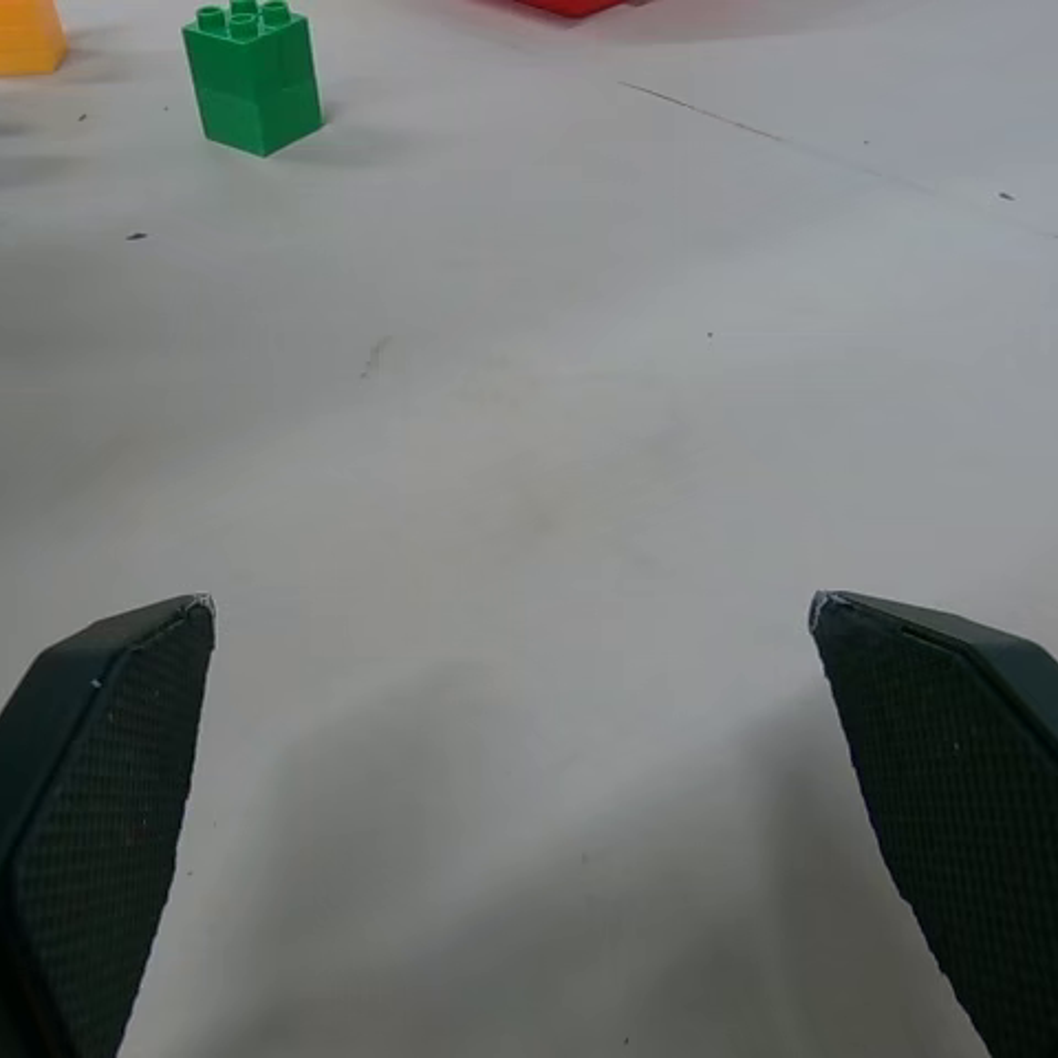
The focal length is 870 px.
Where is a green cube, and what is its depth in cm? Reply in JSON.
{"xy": [256, 73], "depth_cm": 28.8}
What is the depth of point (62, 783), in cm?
6.2
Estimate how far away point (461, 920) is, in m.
0.118
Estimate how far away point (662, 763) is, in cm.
13.3
